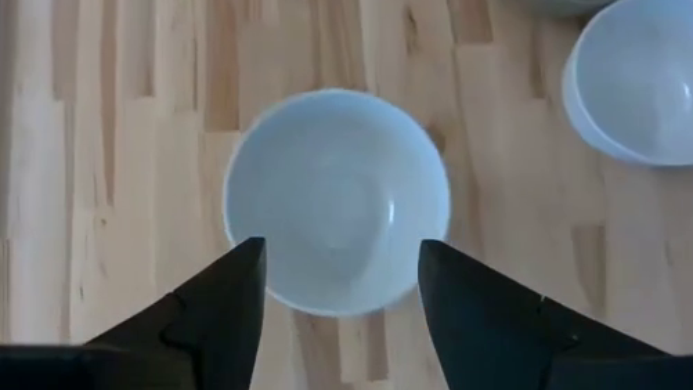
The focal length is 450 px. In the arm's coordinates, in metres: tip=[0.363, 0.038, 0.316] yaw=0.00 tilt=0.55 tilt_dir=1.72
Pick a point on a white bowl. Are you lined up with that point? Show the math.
White bowl: pixel (336, 181)
Spot straight below the gripper: (352, 267)
Offset right in the picture ≈ -0.012 m
Offset up in the picture ≈ 0.070 m
Picture right, in the arm's axes = (cos(yaw), sin(yaw)) = (cos(0.00), sin(0.00)) = (1.000, 0.000)
Picture up, in the arm's axes = (-sin(yaw), cos(yaw)) = (0.000, 1.000)
Move = offset right × picture right + offset up × picture up = -0.012 × (1.000, 0.000) + 0.070 × (0.000, 1.000) = (-0.012, 0.070) m
New position = tip + move = (0.363, 0.038) + (-0.012, 0.070) = (0.351, 0.108) m
Distance to move = √((-0.012)² + 0.070²) = 0.071 m
Lined up (within 0.02 m)? 0.071 ≥ 0.02, so no
